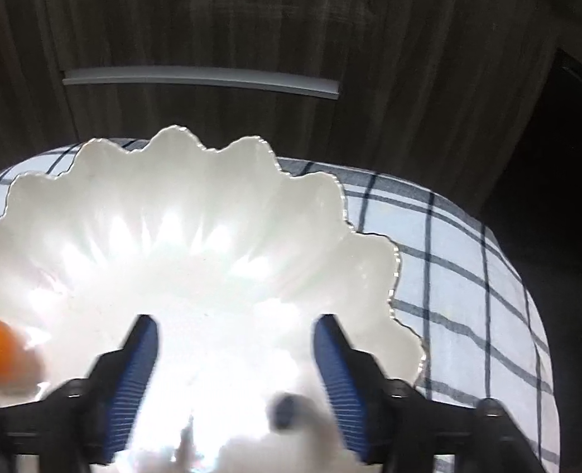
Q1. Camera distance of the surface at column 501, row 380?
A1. 20.5 cm

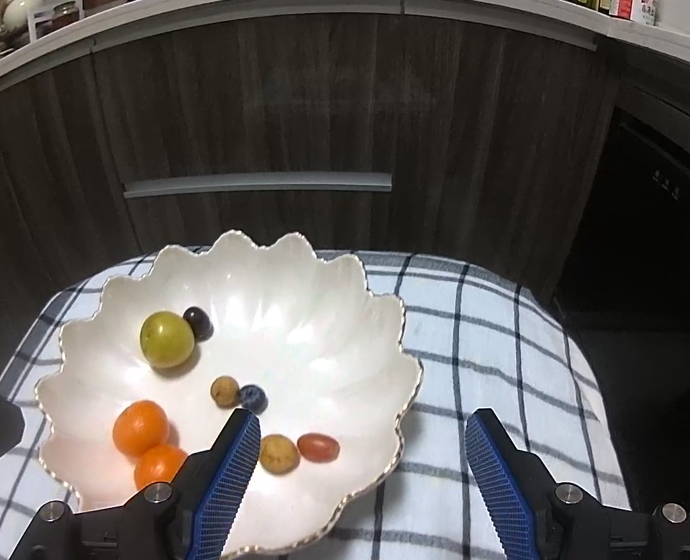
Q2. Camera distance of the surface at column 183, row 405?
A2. 28.4 cm

